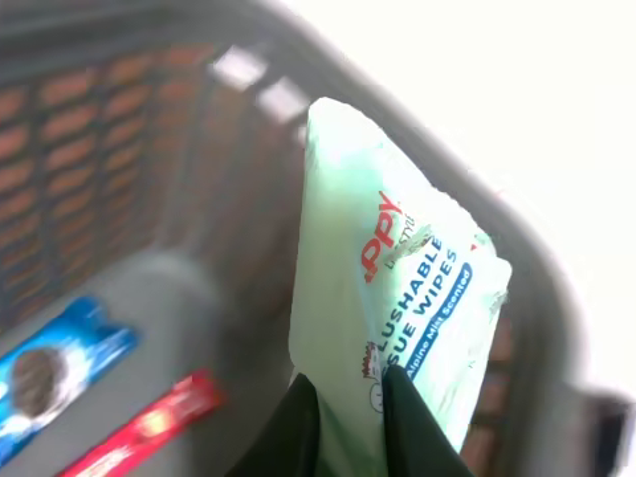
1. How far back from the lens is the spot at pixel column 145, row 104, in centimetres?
26.5 centimeters
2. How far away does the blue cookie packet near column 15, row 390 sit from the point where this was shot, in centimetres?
29.1 centimeters
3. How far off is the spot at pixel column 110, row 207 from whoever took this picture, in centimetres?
31.3 centimeters
